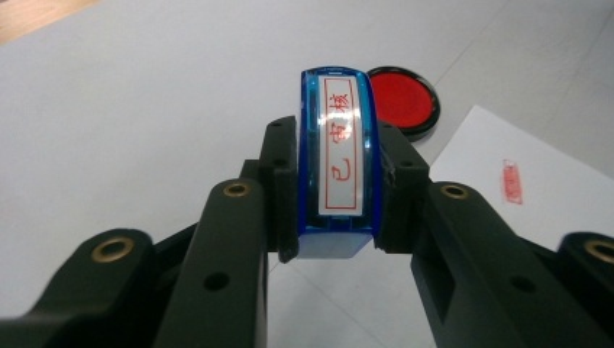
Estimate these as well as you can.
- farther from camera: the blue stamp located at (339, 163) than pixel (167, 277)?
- Yes
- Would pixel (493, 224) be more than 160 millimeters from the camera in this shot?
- No
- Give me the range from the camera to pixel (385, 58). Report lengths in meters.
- Maybe 0.281 meters.
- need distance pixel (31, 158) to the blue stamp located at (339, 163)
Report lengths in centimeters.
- approx 22.7 centimeters
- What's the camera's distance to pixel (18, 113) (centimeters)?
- 22.7 centimeters, roughly.
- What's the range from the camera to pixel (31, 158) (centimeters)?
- I'd say 20.9 centimeters.
